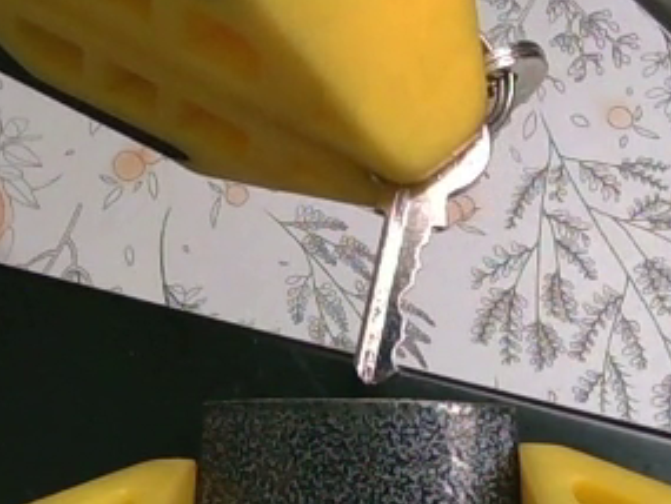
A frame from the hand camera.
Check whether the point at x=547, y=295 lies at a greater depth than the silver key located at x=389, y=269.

Yes.

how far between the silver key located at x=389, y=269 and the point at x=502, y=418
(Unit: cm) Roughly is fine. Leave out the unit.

2

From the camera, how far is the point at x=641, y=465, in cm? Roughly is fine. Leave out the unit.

11

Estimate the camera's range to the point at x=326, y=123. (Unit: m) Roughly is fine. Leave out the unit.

0.10

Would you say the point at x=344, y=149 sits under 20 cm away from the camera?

Yes.

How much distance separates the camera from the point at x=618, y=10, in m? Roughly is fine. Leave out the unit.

0.33

